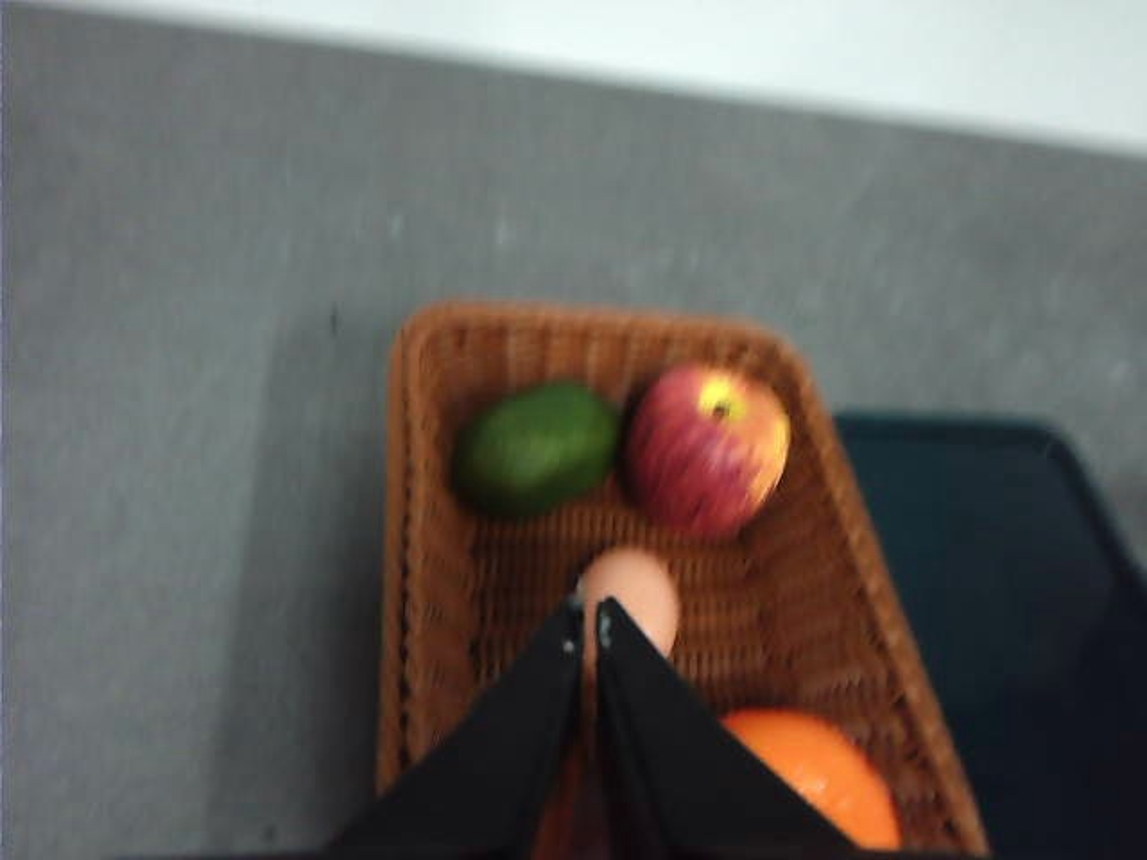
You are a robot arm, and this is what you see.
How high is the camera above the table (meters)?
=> 0.336 m
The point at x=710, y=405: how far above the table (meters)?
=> 0.081 m
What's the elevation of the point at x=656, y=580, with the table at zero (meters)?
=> 0.051 m
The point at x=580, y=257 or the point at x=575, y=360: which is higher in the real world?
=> The point at x=575, y=360
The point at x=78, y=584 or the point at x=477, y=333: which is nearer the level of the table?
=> The point at x=78, y=584
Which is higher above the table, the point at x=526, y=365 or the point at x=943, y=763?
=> The point at x=943, y=763
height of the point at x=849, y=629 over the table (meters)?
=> 0.051 m
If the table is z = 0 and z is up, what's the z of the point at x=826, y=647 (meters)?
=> 0.040 m
